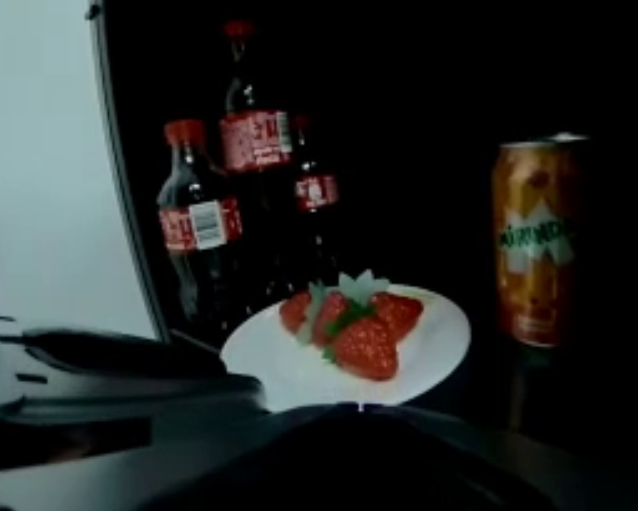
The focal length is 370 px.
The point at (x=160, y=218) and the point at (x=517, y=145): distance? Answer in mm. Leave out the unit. 180
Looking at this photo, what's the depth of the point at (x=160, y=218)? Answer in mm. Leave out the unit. 202
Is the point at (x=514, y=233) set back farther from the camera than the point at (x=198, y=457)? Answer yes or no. Yes.
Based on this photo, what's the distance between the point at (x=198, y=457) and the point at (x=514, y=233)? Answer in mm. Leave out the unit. 122
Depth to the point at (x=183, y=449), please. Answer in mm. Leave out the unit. 77
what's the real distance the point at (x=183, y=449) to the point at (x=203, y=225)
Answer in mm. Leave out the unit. 136
